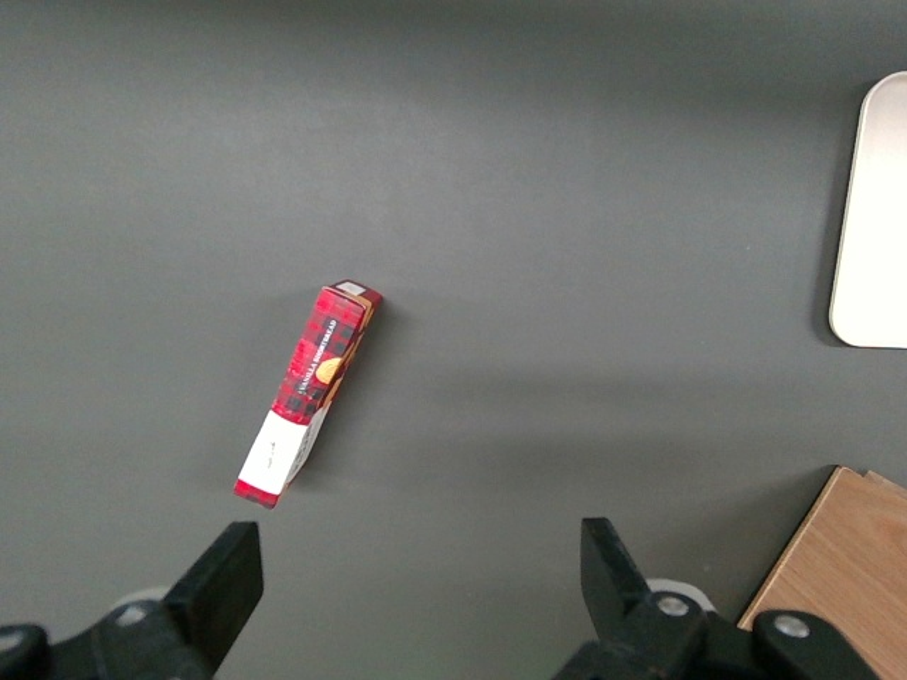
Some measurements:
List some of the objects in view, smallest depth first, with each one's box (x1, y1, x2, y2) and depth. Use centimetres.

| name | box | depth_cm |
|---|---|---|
| red shortbread box | [234, 280, 381, 509] | 47.6 |
| white plastic tray | [829, 72, 907, 348] | 56.0 |

